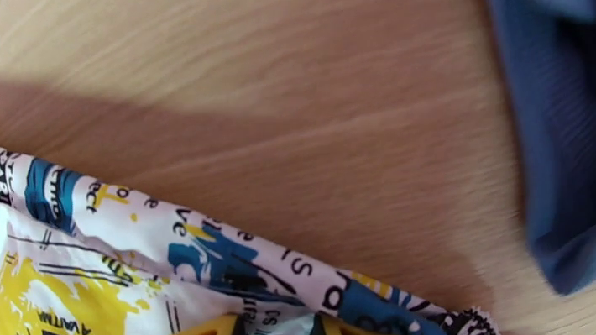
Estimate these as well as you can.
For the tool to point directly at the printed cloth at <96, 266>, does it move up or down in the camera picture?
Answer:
up
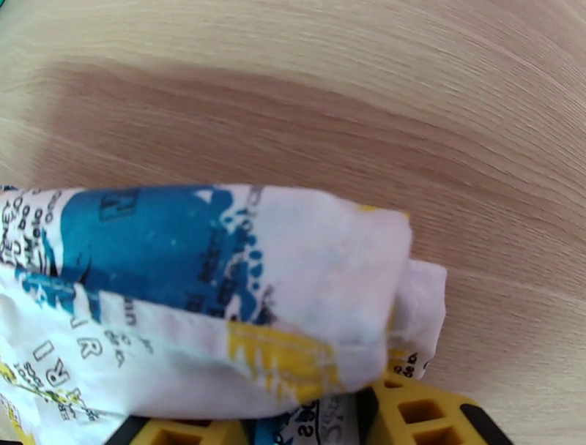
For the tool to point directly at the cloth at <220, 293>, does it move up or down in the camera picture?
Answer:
up
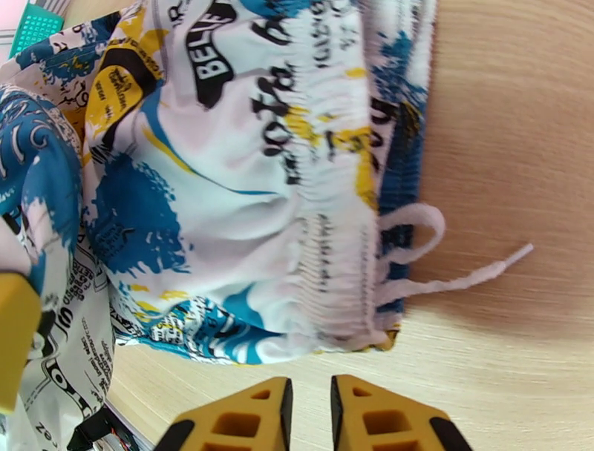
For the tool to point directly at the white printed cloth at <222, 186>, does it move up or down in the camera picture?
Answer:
up
